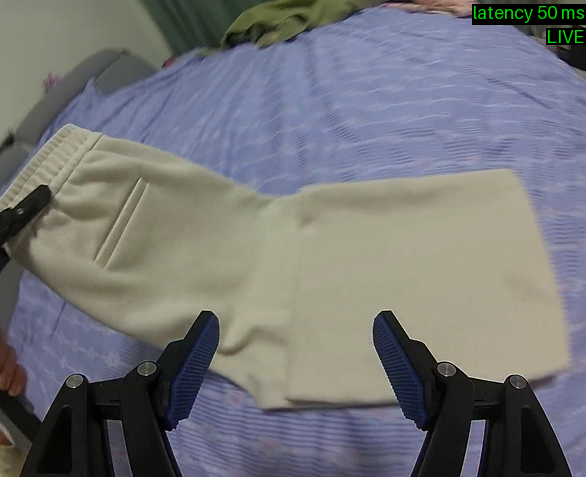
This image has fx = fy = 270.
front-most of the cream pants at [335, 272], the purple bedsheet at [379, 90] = the cream pants
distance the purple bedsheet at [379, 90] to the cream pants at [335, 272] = 37 centimetres
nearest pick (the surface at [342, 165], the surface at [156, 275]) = the surface at [156, 275]
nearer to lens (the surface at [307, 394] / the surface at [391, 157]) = the surface at [307, 394]
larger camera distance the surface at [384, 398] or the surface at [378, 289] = the surface at [378, 289]
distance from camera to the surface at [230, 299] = 29 centimetres
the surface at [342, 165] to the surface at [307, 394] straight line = 30 centimetres
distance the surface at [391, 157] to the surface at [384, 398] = 31 centimetres
